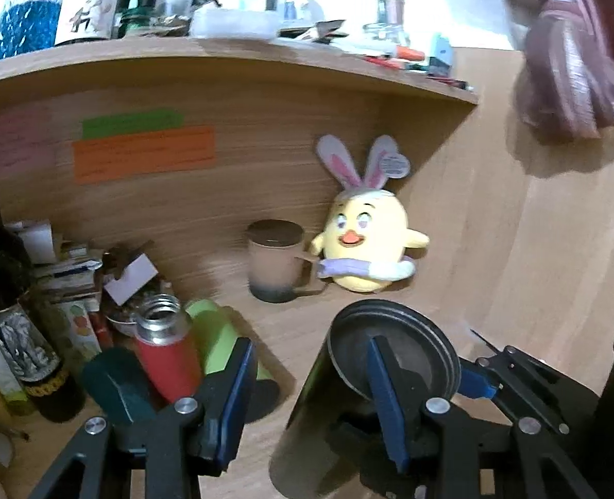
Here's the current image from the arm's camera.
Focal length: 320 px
### Is the distance from the camera to the spot at (101, 396) smaller than the distance from the camera to the spot at (102, 250)? Yes or no?
yes

### Is the distance from the camera to the spot at (380, 306) smaller than the distance from the camera to the spot at (479, 236)? Yes or no?
yes

### Is the distance from the camera to the spot at (449, 416) smaller than the distance from the camera to the spot at (211, 286)? Yes or no?
yes

